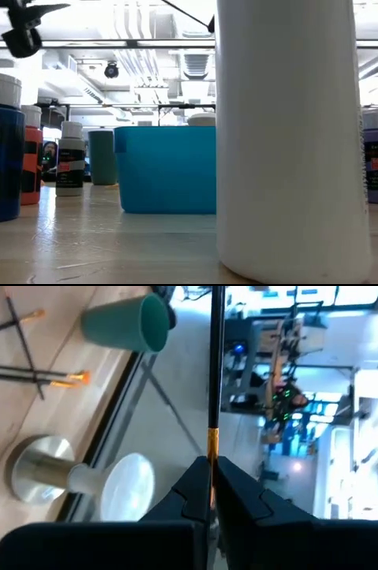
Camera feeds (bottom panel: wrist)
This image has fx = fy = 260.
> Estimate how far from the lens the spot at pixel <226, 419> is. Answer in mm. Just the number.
4246
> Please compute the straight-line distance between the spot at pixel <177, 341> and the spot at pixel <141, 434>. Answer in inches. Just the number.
41.8
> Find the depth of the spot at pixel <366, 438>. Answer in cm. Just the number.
409.2
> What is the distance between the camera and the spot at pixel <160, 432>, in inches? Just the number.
97.4
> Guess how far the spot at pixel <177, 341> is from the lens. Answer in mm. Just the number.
2613
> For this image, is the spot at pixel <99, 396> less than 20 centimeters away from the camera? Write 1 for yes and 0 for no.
0
